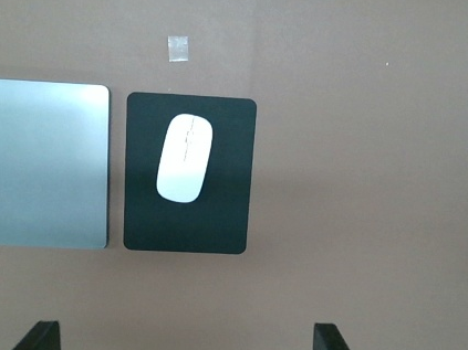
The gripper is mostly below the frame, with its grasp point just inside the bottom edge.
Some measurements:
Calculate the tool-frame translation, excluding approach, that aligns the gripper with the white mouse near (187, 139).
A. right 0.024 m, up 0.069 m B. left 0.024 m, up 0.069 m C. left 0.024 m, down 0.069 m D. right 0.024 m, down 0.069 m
B
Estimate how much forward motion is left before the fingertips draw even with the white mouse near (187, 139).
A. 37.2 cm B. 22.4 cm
A
